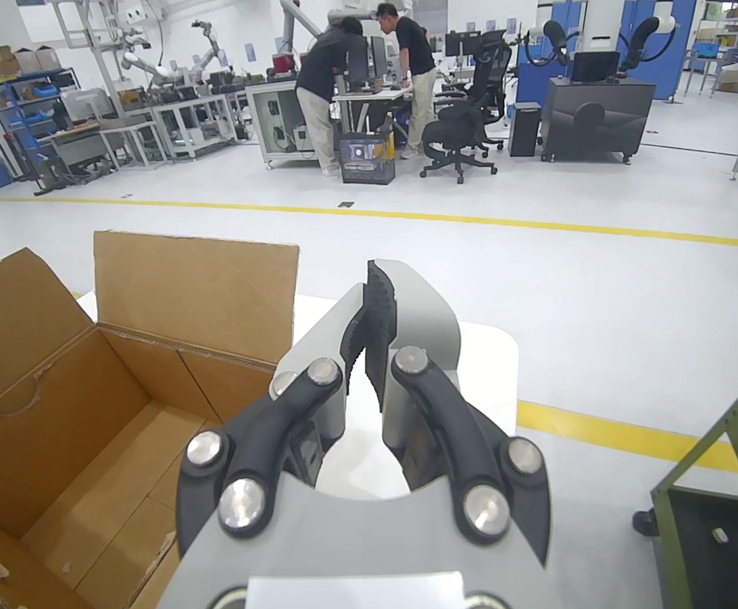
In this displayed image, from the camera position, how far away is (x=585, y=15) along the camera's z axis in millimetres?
2491

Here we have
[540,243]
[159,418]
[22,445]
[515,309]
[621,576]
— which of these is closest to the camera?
[22,445]

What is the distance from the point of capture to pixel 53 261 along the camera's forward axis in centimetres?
234.7

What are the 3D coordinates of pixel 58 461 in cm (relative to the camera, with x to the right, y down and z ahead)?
(-38.9, 19.7, 39.1)

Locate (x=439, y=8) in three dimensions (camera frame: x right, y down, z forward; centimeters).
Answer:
(117.0, -496.2, 496.2)

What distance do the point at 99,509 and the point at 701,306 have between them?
202.6 cm

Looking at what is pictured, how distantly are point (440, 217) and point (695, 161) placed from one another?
2.645 metres

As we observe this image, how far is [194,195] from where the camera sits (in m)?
3.125

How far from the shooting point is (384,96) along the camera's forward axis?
8.575 feet

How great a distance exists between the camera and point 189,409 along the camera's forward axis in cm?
45.6

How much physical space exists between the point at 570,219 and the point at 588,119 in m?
1.360

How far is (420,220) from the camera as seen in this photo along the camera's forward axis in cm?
220.6

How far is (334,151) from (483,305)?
7.669 ft

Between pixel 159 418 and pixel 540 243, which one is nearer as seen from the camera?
pixel 159 418

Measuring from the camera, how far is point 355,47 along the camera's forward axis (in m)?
2.595

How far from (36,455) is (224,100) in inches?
220.25

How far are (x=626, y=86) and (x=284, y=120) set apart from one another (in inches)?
124.64

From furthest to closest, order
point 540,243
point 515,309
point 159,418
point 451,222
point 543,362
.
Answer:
point 451,222
point 540,243
point 515,309
point 543,362
point 159,418

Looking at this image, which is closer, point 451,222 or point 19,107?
point 451,222

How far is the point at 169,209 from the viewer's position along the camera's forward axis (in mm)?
2906

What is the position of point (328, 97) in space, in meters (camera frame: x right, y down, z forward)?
(-0.383, -1.833, 2.763)

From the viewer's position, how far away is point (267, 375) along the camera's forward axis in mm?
322
